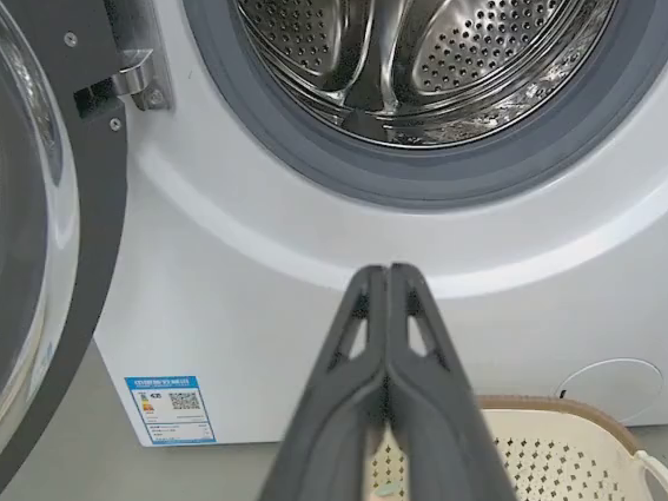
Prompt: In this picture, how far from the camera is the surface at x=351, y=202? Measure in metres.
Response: 0.470

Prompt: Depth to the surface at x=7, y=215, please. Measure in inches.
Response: 12.2

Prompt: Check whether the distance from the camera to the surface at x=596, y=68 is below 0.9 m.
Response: yes

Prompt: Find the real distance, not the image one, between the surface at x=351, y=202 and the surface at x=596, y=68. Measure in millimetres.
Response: 217

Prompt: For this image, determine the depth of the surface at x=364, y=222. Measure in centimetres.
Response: 47.9

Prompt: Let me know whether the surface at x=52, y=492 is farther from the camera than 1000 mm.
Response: no

